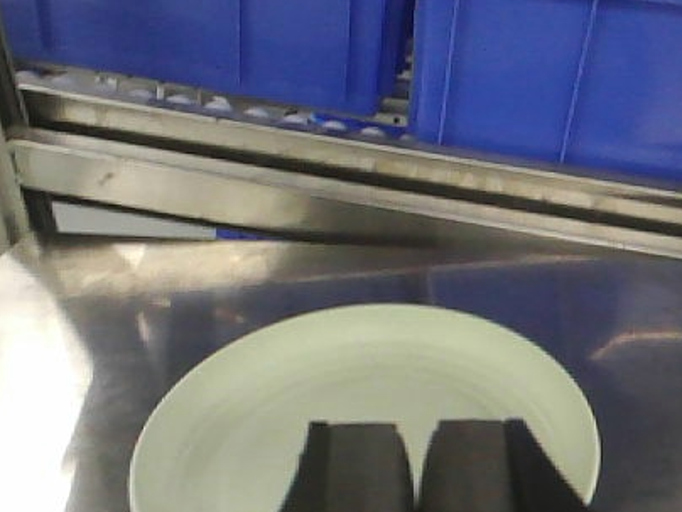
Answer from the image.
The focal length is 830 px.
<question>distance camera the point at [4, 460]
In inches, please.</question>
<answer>18.2</answer>
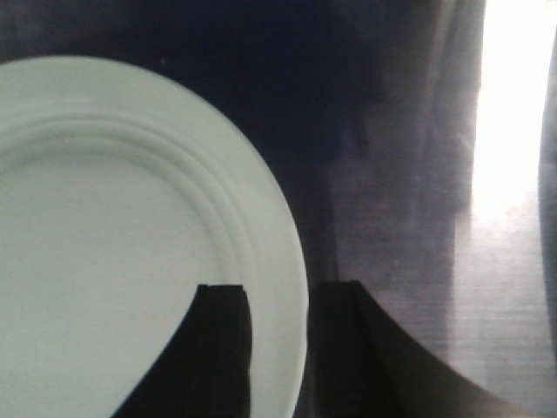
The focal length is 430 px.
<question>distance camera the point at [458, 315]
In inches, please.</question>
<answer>8.3</answer>
